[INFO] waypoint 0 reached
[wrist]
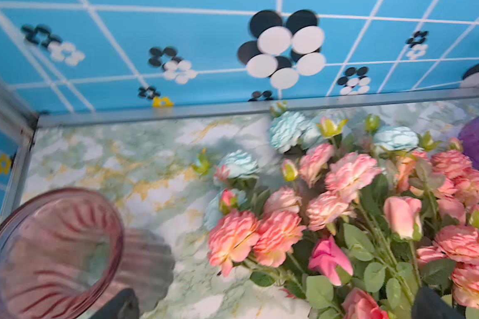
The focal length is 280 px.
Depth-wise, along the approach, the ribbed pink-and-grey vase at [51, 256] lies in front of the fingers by 11.9 centimeters.
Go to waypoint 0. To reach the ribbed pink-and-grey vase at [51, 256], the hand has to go left.
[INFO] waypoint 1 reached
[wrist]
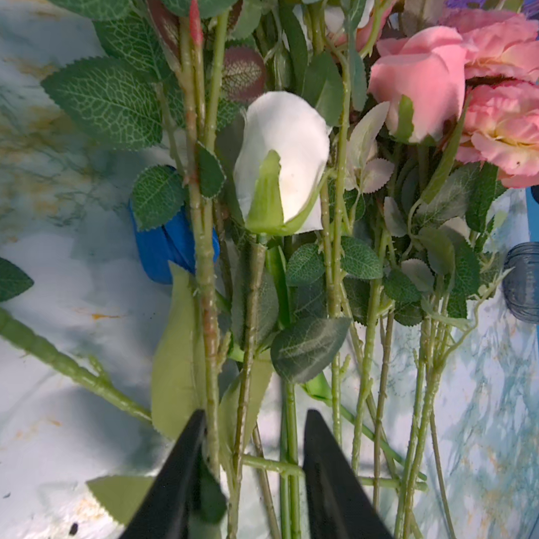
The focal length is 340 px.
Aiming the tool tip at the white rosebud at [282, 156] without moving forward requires 1.4 centimeters to the right and 5.3 centimeters up.
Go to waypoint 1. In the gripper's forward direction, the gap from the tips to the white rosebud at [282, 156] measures 7.5 centimeters.
